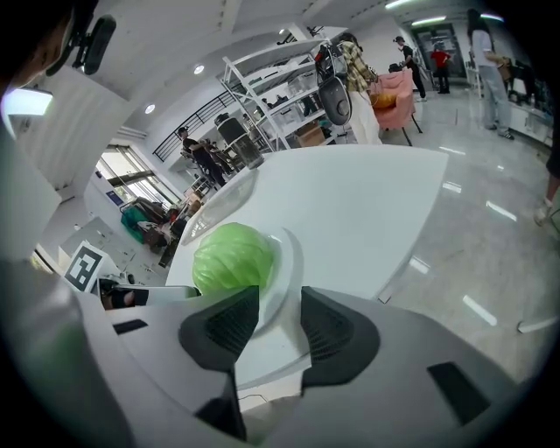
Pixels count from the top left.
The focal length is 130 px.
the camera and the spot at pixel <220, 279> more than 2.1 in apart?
yes
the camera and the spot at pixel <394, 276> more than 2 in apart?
yes
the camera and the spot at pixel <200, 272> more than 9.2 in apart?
no
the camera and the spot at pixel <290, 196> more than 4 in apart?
yes
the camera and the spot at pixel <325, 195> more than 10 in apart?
no
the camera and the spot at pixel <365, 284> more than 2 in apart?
yes
